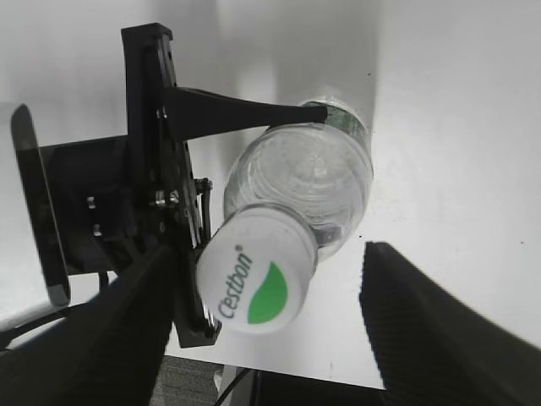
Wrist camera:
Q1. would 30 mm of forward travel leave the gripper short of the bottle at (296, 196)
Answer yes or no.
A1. yes

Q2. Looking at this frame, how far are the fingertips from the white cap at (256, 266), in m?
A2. 0.009 m

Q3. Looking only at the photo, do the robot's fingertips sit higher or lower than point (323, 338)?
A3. higher

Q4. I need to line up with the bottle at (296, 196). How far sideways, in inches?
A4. 0.4 in to the right

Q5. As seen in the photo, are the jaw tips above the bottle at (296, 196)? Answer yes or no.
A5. no

